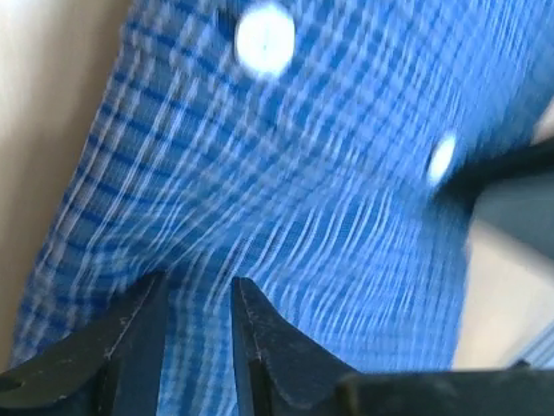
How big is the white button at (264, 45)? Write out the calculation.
Actual size ≈ 1.7 cm
Endpoints: (264, 2), (264, 79)
Apparent size = 79 - 2 = 77 px
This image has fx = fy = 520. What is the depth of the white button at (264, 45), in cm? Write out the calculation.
Depth = focal length × actual size / apparent size = 520 × 1.7 / 77 = 11.5 cm
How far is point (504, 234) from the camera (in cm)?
21.0
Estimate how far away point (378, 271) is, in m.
0.202
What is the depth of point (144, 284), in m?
0.133
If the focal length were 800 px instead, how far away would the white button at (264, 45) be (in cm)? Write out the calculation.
Depth = focal length × actual size / apparent size = 800 × 1.7 / 77 = 17.7 cm
